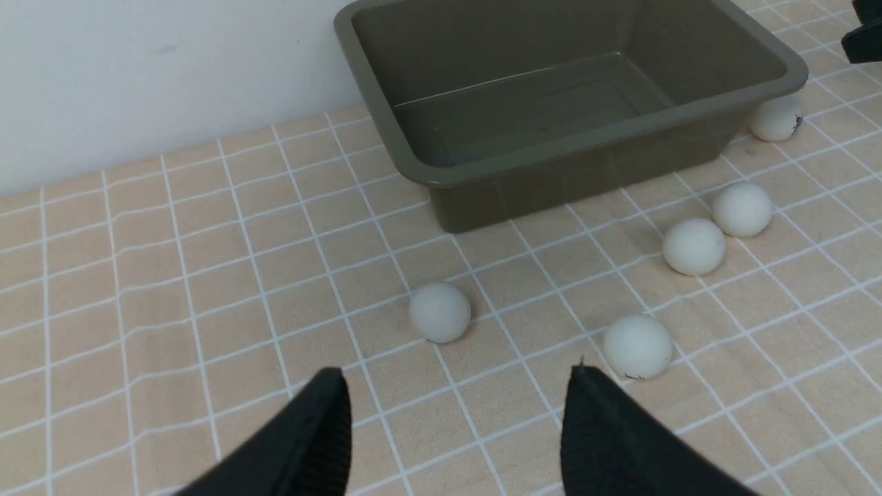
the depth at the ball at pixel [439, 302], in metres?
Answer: Around 0.387 metres.
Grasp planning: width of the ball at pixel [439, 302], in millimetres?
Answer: Roughly 39 millimetres.
